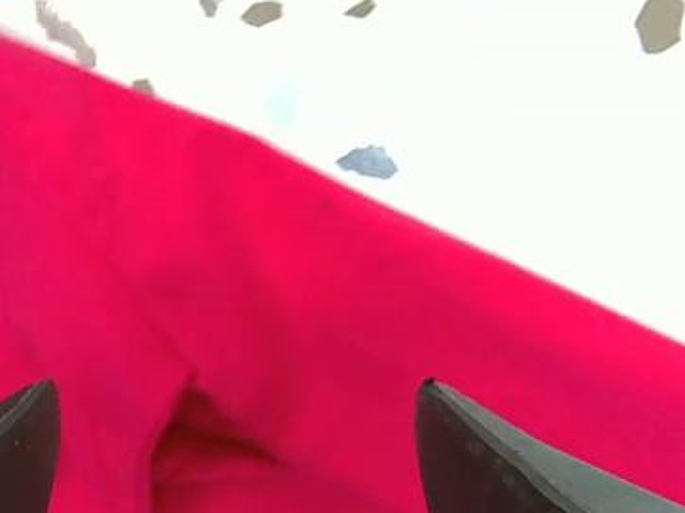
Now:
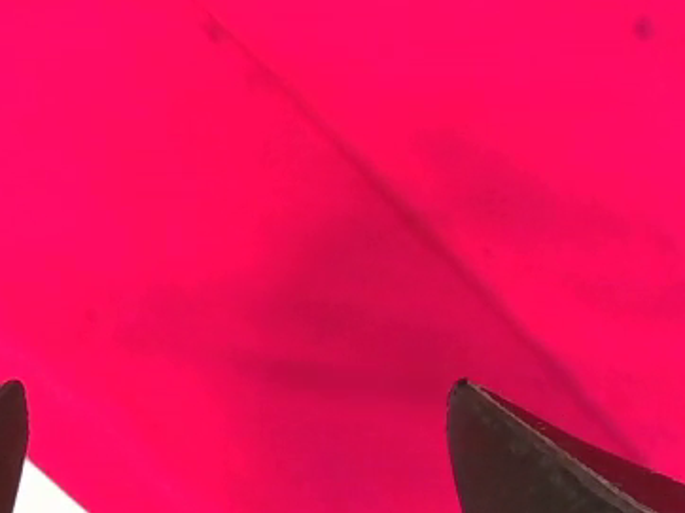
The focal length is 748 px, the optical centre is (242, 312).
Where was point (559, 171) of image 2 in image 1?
out of view
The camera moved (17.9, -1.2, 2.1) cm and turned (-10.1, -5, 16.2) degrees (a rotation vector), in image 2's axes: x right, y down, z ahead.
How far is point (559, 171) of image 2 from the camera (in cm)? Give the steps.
In image 1: out of view, so can't triangulate
Depth by eye ≈ 17.5 cm
